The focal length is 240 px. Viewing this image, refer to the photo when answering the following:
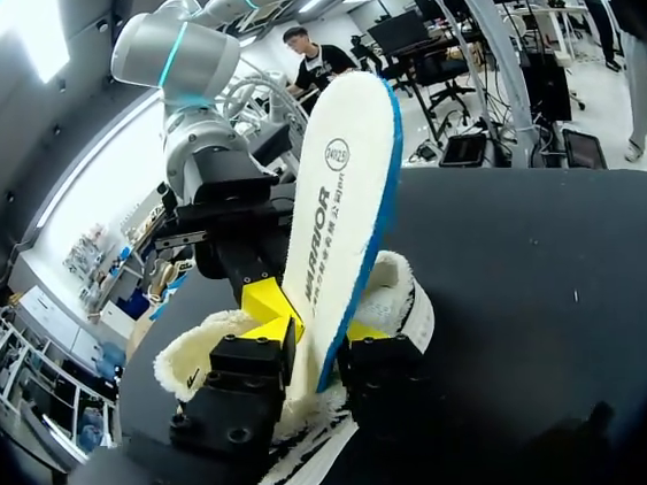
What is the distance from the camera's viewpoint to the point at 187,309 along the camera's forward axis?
1.303 ft

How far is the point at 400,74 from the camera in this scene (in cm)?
263.6

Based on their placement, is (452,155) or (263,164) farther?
(263,164)

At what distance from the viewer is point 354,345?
85mm

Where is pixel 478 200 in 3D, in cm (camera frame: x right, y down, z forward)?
(15.0, -3.8, 19.8)

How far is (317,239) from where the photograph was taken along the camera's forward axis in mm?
94

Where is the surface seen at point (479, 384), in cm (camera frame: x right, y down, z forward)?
(9.6, 8.9, 10.8)

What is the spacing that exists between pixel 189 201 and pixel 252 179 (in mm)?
58

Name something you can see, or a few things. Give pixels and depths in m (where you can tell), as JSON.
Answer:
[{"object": "shoe", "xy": [206, 349]}, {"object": "insole", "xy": [343, 201], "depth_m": 0.079}]

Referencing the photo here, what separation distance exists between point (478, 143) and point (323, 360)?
44.03 inches

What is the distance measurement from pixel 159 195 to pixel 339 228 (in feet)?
13.942

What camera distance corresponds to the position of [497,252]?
0.157 metres

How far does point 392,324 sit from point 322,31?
6212 mm

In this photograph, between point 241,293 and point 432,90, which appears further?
point 432,90

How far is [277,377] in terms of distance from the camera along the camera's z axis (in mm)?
73

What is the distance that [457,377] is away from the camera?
4.74 inches

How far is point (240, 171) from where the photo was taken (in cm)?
18.8

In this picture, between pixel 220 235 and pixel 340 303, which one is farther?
pixel 220 235
